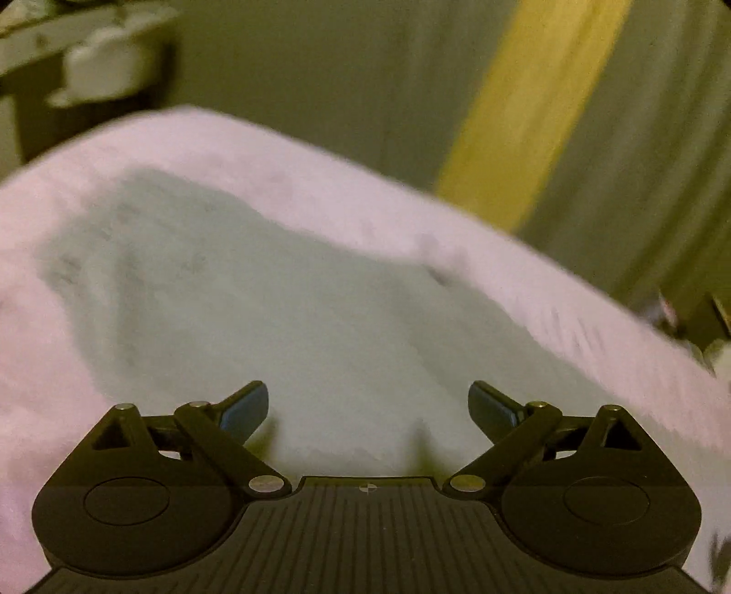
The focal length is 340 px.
### Judging from the image, how far is the point at x=396, y=393 from the point at x=105, y=186?
(1) 0.41 m
(2) 0.85 m
(1) 0.41 m

### Who is nearer to the camera, the point at x=396, y=393 or the point at x=624, y=476?
(1) the point at x=396, y=393
(2) the point at x=624, y=476
(2) the point at x=624, y=476

### Who's farther from the camera here, the point at x=105, y=186 or the point at x=304, y=128?
(1) the point at x=105, y=186
(2) the point at x=304, y=128
(2) the point at x=304, y=128

### Relative to the camera, is the point at x=94, y=437 farther off than the point at x=365, y=97?
(1) Yes
(2) No
(2) No

### please estimate depth for the point at x=388, y=313
(1) 0.16 m
(2) 0.30 m
(2) 0.30 m

### The point at x=94, y=437 and the point at x=304, y=128: distance?
(1) 1.21 m
(2) 0.56 m
(3) 5.50 m
(4) 2.57 m
(1) 1.21 m

